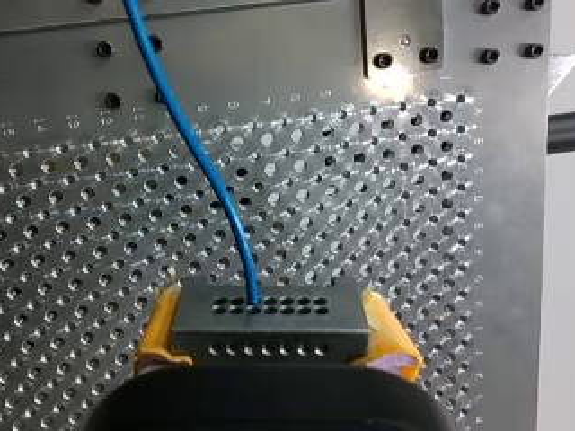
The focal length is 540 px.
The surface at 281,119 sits 14.0 in from the camera.
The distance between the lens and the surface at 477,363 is 16.5 in.
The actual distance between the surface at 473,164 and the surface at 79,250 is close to 10.7 in.
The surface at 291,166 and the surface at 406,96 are 3.5 in apart.
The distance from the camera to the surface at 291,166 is 14.2 in.
